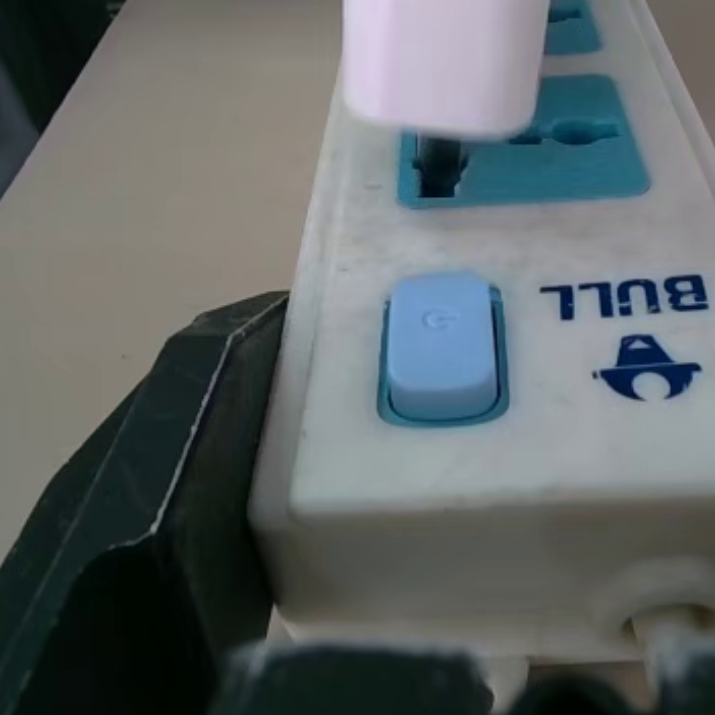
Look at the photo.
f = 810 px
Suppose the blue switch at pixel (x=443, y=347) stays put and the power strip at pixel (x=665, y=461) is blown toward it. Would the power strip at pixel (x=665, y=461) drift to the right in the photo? no
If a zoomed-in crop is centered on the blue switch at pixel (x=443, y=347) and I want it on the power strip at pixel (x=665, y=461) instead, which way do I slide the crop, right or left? right
